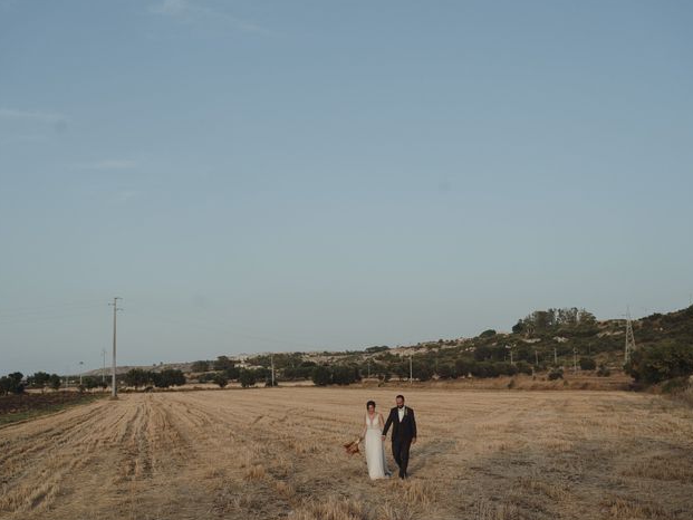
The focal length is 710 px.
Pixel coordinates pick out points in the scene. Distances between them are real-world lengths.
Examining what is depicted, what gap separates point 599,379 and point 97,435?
59.2 m

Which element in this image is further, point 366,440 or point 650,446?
point 650,446

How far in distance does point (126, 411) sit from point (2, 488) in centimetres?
3963

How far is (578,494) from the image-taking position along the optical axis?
13888 millimetres

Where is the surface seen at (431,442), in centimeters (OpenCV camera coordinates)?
(295, 636, 2462)

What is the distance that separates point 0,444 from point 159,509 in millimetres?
17510

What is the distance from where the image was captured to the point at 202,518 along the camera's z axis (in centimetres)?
1274

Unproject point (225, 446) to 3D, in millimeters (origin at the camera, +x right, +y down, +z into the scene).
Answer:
(-4160, 6460, 24432)

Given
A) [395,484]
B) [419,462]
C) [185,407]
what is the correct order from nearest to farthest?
1. [395,484]
2. [419,462]
3. [185,407]

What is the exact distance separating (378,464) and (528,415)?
76.0 feet

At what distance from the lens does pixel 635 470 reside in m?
16.6

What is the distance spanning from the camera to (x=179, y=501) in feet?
47.1

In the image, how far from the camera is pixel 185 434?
99.3 ft

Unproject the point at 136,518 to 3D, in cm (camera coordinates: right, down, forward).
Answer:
(-376, 463, 1267)

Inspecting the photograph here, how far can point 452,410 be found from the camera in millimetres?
43786

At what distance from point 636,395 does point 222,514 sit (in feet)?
156

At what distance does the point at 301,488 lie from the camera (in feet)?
50.9

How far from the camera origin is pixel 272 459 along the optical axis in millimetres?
20614

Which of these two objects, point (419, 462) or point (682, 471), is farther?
point (419, 462)

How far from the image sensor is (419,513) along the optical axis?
1253 centimetres

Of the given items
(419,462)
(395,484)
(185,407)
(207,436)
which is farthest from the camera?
(185,407)

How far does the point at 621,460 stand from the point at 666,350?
44.2m

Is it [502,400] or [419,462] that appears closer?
[419,462]
